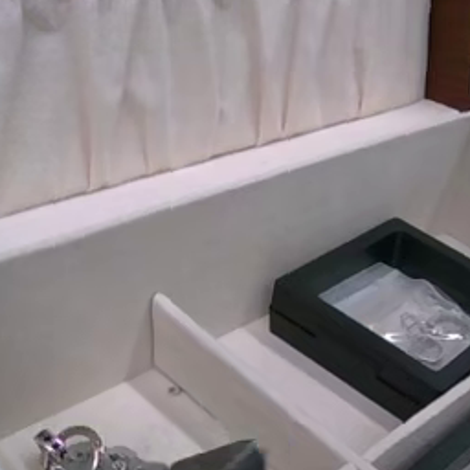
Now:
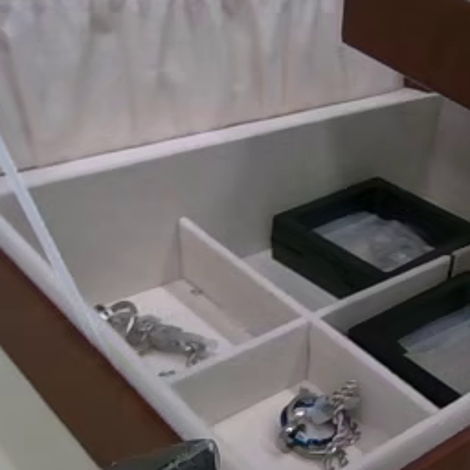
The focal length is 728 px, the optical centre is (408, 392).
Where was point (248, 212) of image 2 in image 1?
[241, 277]
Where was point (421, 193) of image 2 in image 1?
[443, 234]
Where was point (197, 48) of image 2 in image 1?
[177, 54]
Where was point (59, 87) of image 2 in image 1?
out of view
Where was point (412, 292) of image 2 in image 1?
out of view
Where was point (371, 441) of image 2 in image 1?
out of view
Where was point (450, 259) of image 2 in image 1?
out of view
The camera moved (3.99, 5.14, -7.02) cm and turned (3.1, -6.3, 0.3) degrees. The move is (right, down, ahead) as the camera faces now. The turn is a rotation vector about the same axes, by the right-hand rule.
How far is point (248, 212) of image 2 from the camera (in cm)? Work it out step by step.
Match in image 1: (241, 277)
Lens distortion: small
With the camera's turn undone = (241, 277) rotated by (-3.1, 6.3, -0.3) degrees = (324, 320)
Parallax in y = 320 - 212 = 108 px
Pixels from centre = 320 - 392 = -72 px
Depth = (focal length × move down - pixels from centre × move ahead) / parallax = (728 × 5.14 - (-72) × (-7.02)) / 108 = (3741.92 - 505.44) / 108 = 3236.48 / 108 = 30.0 cm
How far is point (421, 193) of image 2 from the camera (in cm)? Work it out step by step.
Match in image 1: (443, 234)
Lens distortion: small
With the camera's turn undone = (443, 234) rotated by (-3.1, 6.3, -0.3) degrees = (522, 273)
Parallax in x = 522 - 421 = 101 px
Pixels from centre = 522 - 408 = 114 px
Depth = (focal length × move right - pixels from centre × move ahead) / parallax = (728 × 3.99 - 114 × (-7.02)) / 101 = (2904.72 - (-800.28)) / 101 = 3705 / 101 = 36.7 cm
